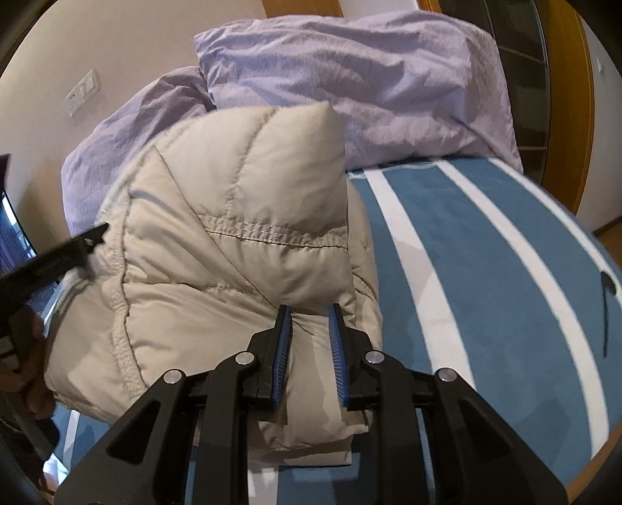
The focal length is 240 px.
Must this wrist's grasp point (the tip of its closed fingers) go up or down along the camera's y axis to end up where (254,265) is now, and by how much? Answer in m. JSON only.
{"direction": "up", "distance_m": 0.030}

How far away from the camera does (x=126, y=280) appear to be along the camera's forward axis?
11.9 centimetres

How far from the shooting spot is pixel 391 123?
348 mm

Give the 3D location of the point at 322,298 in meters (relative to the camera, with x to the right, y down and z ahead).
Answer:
(0.006, 0.023, 0.121)

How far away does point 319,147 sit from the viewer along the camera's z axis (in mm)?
127

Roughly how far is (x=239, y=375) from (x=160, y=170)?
14.5cm

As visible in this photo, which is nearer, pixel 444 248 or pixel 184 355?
pixel 184 355

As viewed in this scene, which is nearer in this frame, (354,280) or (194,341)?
(194,341)

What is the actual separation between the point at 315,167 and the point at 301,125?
0.031m

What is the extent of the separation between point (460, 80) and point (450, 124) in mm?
90

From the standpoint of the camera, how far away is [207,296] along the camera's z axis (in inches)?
4.50

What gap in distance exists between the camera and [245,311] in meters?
0.115

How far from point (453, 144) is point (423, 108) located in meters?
0.085

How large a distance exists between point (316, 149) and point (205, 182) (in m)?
0.067

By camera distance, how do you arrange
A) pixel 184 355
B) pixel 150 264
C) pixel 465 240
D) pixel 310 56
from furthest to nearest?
1. pixel 310 56
2. pixel 465 240
3. pixel 150 264
4. pixel 184 355

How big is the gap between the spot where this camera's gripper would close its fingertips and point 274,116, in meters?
0.128

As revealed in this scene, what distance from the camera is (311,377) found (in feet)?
0.305

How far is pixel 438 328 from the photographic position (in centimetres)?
15.5

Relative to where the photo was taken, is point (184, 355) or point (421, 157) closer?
point (184, 355)

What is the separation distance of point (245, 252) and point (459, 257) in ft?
0.640

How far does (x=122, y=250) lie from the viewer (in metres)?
0.127

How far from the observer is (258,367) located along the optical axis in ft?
0.239

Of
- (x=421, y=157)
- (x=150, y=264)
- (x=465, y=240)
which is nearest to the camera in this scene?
(x=150, y=264)

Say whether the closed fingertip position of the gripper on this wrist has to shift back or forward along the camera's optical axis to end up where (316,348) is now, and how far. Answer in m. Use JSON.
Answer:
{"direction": "back", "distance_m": 0.023}

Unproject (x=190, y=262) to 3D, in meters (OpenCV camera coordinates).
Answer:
(-0.065, 0.005, 0.117)

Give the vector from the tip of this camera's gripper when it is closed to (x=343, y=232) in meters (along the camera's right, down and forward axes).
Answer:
(0.017, -0.048, 0.001)

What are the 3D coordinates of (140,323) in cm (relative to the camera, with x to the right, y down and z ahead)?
(-9.0, 3.8, 10.0)
